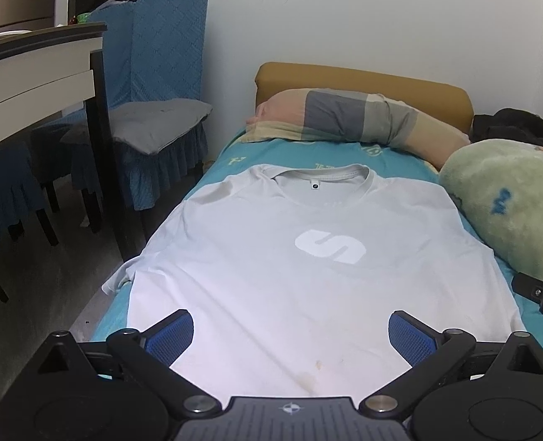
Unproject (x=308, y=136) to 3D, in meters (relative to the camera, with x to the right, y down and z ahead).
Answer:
(0.098, -0.224, 0.808)

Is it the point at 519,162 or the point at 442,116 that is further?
the point at 442,116

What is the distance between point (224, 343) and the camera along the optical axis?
0.974 feet

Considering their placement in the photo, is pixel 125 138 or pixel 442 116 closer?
pixel 125 138

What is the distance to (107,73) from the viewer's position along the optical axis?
3.760 ft

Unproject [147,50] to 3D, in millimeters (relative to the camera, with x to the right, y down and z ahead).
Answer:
(-498, -679, 1037)

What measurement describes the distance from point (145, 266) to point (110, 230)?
89.9 cm

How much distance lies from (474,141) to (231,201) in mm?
899

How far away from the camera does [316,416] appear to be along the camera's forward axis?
0.176ft

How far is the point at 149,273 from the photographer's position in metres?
0.364

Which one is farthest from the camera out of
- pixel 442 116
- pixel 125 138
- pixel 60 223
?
pixel 60 223

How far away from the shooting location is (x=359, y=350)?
28.5cm

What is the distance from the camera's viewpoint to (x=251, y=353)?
11.27 inches

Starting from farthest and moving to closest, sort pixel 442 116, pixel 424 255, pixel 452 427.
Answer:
1. pixel 442 116
2. pixel 424 255
3. pixel 452 427

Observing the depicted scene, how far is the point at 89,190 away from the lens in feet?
3.307

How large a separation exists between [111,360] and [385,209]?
49.6 centimetres

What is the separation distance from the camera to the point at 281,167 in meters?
0.606

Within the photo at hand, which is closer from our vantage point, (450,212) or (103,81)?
(450,212)

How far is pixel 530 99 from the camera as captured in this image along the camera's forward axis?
0.919m

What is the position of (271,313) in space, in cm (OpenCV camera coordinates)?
(-0.1, 10.1, 33.2)

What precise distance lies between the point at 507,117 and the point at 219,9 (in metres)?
1.198

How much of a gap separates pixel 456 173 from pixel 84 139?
38.28 inches

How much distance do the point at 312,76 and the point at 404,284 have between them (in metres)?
0.902
